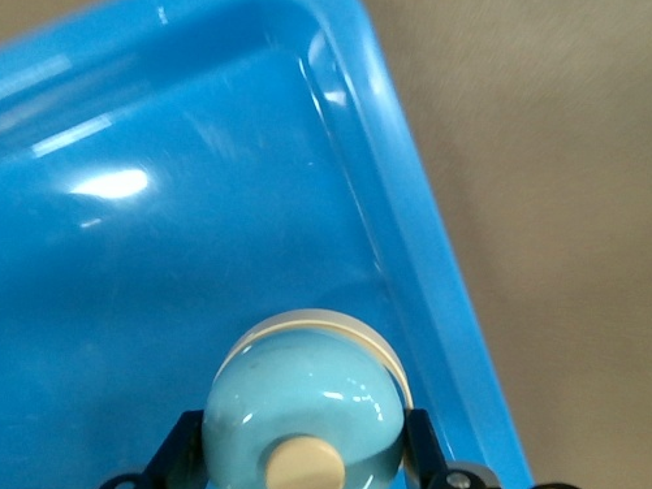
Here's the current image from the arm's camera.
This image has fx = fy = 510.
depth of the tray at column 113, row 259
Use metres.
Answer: Around 0.202 metres
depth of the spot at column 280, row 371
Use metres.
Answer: Around 0.131 metres
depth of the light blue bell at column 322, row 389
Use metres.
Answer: Around 0.128 metres
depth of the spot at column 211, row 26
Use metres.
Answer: Around 0.159 metres
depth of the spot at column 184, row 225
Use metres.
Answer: Around 0.198 metres
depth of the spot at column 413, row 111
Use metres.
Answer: Around 0.189 metres
